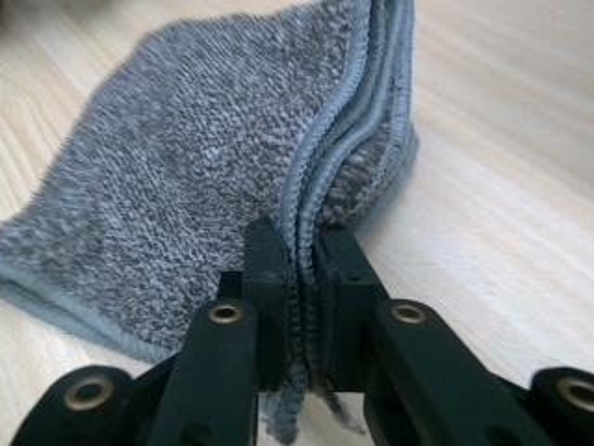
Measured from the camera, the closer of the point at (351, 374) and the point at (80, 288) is the point at (351, 374).
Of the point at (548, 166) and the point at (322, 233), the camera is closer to the point at (322, 233).
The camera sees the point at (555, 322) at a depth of 13.8 centimeters.
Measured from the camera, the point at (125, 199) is 12.6 centimeters away.
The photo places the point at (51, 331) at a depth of 14.1 centimeters.
